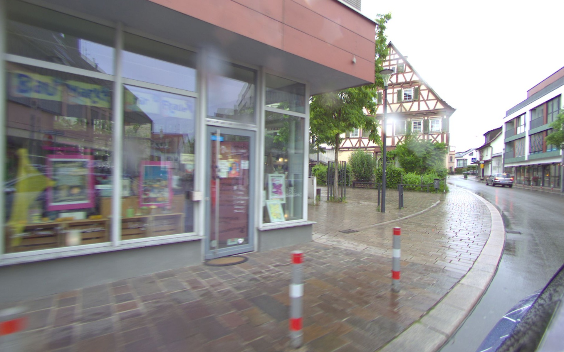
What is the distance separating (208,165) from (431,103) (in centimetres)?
2660

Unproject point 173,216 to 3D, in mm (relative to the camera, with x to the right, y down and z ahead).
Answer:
(-1696, 681, 4728)

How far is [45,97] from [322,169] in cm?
2360

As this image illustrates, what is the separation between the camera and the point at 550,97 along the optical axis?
29.7 m

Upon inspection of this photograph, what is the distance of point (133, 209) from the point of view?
4.35 metres

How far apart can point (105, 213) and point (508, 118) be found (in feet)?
172

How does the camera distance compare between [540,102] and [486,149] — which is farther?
[486,149]

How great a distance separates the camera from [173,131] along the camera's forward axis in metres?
4.35

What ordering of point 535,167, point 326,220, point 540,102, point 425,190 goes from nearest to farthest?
point 326,220
point 425,190
point 540,102
point 535,167

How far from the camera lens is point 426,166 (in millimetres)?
25187

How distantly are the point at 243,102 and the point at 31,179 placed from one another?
125 inches

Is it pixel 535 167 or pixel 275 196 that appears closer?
pixel 275 196

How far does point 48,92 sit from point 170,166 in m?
1.76

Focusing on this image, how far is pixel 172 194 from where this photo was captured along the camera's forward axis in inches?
183

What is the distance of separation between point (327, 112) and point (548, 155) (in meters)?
31.8

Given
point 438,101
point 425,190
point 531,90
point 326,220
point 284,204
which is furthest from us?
point 531,90

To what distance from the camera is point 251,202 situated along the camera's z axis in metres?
5.25

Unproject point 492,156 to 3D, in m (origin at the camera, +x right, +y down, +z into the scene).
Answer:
(35.08, -2.50, 47.67)

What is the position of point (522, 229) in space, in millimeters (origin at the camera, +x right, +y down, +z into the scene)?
(6474, 1449, 7723)

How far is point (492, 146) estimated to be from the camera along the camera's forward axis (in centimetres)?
4775

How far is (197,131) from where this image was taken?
458 cm

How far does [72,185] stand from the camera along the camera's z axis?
388cm

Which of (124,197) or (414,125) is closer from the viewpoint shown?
(124,197)
